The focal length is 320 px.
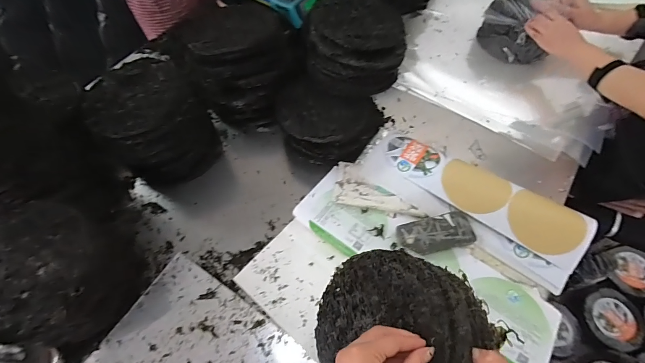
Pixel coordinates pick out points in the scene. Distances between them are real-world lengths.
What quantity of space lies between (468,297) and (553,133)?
59.7cm

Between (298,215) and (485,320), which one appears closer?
(485,320)

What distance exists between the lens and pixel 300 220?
26.47 inches

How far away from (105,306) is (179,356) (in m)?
0.154

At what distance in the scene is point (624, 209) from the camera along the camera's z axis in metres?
0.858

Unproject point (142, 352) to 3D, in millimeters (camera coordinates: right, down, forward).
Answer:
(-320, 303, 574)

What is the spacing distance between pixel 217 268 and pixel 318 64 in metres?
0.460

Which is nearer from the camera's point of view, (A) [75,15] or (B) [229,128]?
(B) [229,128]

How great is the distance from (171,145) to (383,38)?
470mm

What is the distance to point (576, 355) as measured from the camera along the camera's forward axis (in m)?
1.150

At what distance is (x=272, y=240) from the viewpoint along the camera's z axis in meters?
0.668

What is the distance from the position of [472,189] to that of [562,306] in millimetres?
799

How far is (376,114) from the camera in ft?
2.548

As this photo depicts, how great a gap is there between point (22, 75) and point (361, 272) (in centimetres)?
176.1

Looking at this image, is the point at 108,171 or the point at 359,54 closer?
the point at 359,54

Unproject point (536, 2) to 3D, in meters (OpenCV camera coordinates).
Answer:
(0.544, -0.456, 0.824)

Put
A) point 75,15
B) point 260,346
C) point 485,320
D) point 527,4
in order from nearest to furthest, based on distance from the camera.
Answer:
1. point 485,320
2. point 260,346
3. point 527,4
4. point 75,15

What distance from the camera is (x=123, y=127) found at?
1.951 feet

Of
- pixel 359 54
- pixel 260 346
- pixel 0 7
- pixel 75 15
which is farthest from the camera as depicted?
pixel 75 15

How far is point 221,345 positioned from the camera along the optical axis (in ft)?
1.904

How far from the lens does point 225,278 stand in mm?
635

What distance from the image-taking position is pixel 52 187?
57.6 cm

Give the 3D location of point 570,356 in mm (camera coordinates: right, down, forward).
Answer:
(878, 620, 1150)
